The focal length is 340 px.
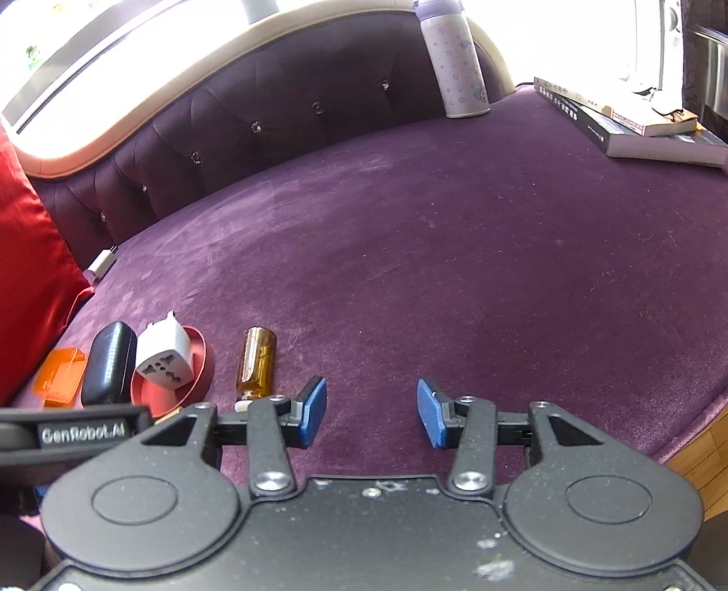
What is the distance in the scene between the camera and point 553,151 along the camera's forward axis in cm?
29.2

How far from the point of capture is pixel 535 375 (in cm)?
16.0

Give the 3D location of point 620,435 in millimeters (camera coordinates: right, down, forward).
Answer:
(123, 67, 128)

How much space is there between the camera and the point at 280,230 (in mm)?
300

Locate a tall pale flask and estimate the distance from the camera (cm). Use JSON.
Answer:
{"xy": [455, 63], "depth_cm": 34.8}

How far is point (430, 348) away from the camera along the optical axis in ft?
0.609

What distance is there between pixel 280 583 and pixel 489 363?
156 mm

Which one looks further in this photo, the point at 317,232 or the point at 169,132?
the point at 169,132

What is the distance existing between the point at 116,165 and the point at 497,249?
52.9 cm

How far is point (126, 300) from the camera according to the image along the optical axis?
300 mm

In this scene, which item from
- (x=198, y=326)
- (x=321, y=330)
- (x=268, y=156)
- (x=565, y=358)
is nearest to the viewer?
(x=565, y=358)

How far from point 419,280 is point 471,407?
135mm

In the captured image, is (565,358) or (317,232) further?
(317,232)

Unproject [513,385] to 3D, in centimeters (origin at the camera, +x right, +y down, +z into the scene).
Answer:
(7.0, 4.3, 16.0)

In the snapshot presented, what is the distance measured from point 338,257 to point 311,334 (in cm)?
6.9

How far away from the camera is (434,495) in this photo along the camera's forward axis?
0.053 metres

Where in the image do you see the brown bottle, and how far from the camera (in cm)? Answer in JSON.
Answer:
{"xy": [255, 361], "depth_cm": 18.7}

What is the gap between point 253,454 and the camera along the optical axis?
0.065 metres

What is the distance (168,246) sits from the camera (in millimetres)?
349
